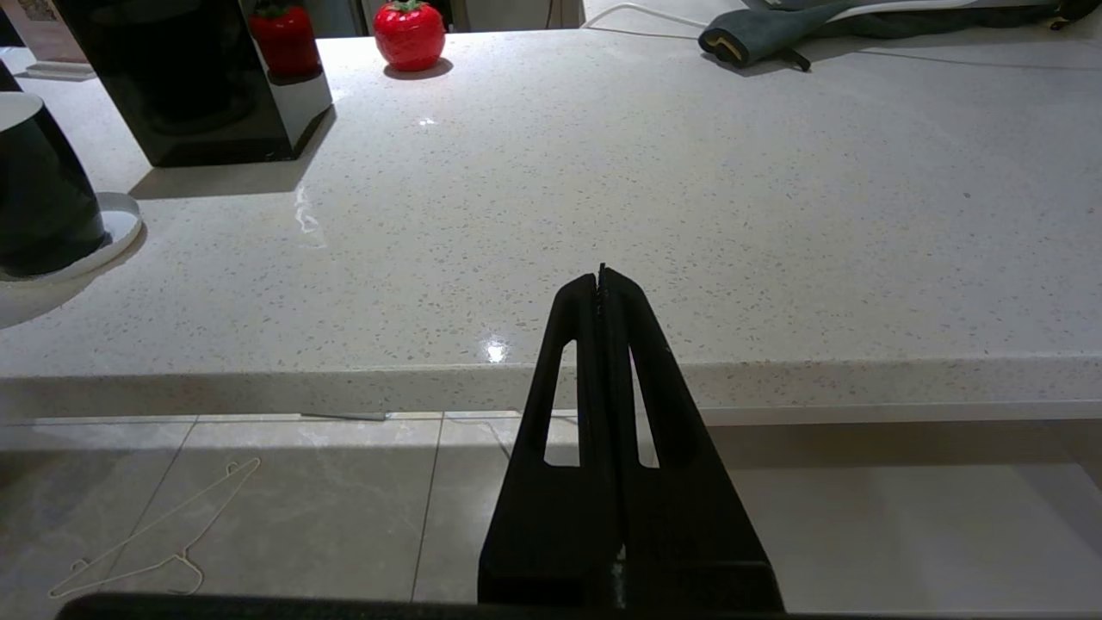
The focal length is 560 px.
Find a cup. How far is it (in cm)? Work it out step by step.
Location: (52, 225)
Endpoints: (52, 119), (52, 270)
Size in the image = 270 − 119 = 151 px
Physical size ≈ 9.6 cm
Distance = focal length × physical size / size in the image = 560 × 9.6 / 151 = 35.6 cm
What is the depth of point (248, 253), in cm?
36.8
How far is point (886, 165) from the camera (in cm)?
40.6
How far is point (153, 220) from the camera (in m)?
0.406
